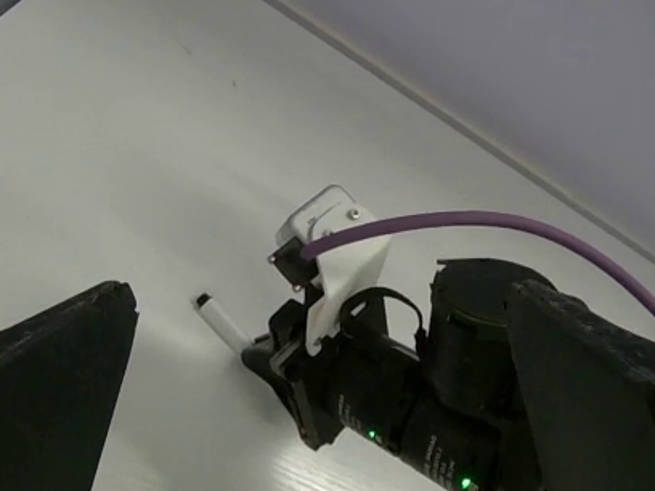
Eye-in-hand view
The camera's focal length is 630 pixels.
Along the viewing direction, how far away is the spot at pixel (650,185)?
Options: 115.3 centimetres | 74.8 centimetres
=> 74.8 centimetres
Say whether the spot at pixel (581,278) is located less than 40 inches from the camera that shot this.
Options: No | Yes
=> Yes
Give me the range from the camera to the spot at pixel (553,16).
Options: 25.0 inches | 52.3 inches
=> 25.0 inches
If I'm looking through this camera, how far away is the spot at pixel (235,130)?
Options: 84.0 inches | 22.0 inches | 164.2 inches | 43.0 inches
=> 22.0 inches
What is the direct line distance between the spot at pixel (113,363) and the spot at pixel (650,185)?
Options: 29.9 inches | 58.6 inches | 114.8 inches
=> 29.9 inches
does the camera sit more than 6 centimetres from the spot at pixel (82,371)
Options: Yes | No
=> Yes
